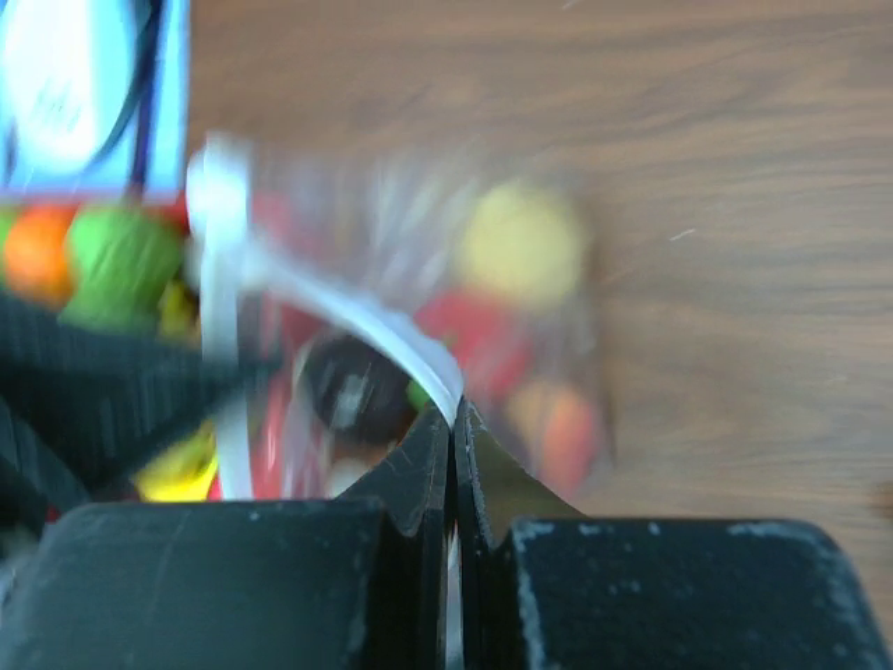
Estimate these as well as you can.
A gripper closing on the pale yellow-green fruit at pixel (522, 244) needs an opening of about 87 millimetres.
The distance from the camera to the orange at pixel (35, 264) is 431 millimetres.
